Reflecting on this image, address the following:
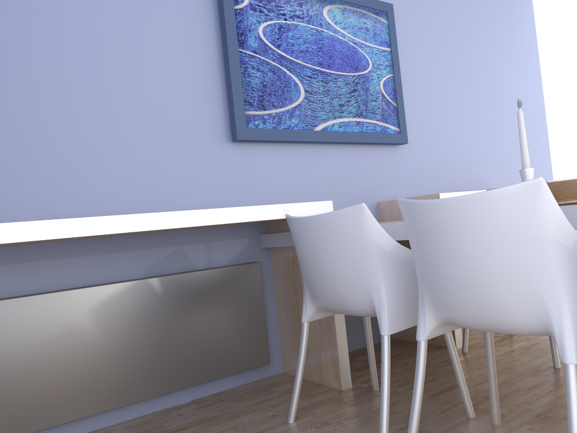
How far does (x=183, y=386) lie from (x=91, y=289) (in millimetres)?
588

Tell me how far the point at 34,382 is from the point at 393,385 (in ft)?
4.77

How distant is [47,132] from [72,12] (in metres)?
0.54

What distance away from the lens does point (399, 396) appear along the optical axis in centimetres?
206

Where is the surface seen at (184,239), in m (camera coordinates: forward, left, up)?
(2.32, 0.48, -0.11)

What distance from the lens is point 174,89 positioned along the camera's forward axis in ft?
7.73

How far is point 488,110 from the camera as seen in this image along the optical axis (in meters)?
3.85

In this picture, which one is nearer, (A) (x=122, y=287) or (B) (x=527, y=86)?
(A) (x=122, y=287)

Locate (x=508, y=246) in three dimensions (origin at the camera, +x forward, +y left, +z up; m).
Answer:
(1.19, -0.52, -0.07)

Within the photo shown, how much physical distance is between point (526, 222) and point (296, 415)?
48.6 inches

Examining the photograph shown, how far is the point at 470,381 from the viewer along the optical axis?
2143 millimetres

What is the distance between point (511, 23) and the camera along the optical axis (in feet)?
13.6

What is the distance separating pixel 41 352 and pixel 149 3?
5.20 ft

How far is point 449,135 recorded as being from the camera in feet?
11.7

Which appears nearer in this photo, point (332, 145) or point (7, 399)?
point (7, 399)

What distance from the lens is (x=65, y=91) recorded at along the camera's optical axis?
81.6 inches

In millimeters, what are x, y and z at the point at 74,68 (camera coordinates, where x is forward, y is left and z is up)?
(2102, 899, 622)

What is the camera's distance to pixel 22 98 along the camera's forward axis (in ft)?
6.49

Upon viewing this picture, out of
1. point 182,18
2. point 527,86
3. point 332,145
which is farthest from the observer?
point 527,86

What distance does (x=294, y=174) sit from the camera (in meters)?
2.72

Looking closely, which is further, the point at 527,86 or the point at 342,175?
the point at 527,86

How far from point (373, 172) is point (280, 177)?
0.70 meters

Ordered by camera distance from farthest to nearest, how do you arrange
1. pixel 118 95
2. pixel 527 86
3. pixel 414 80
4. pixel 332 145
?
pixel 527 86 → pixel 414 80 → pixel 332 145 → pixel 118 95
